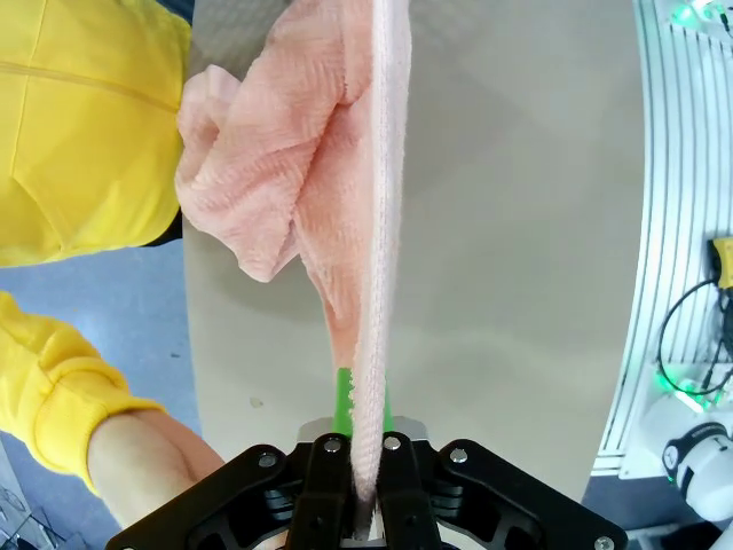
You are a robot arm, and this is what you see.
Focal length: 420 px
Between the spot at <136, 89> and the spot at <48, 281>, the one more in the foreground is the spot at <136, 89>.
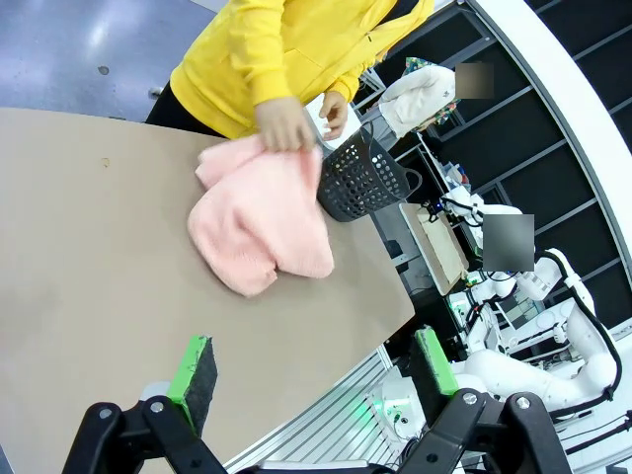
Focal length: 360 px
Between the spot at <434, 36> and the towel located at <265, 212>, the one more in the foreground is the towel located at <265, 212>.
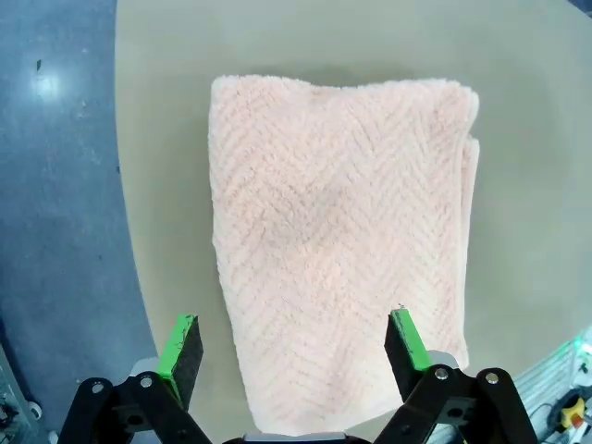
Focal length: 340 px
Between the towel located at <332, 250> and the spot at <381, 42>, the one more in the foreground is the towel located at <332, 250>.
